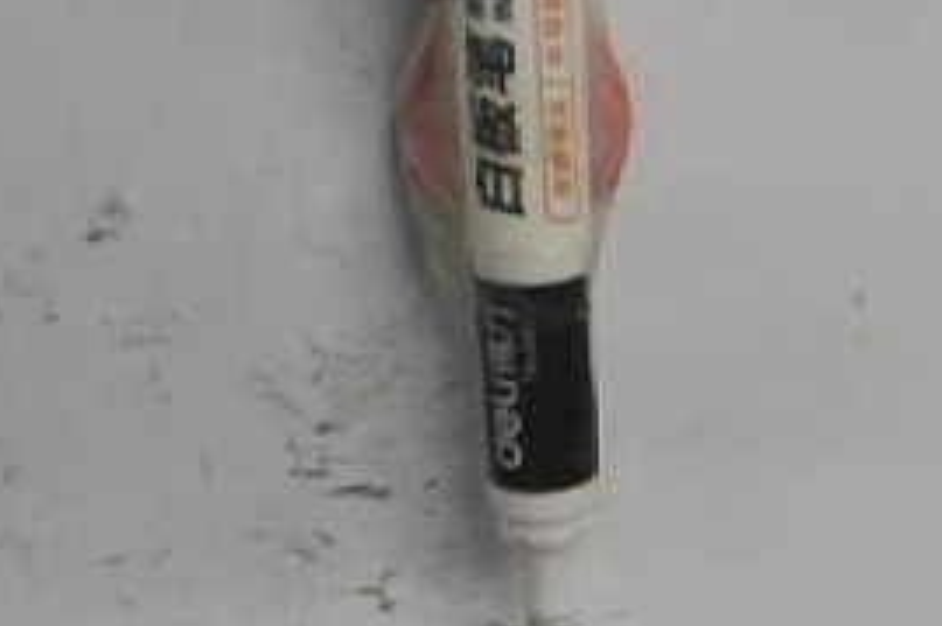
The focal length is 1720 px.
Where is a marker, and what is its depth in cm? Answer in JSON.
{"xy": [516, 92], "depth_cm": 19.8}
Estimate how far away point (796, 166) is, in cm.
22.9
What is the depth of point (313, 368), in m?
0.236
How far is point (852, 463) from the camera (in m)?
0.247
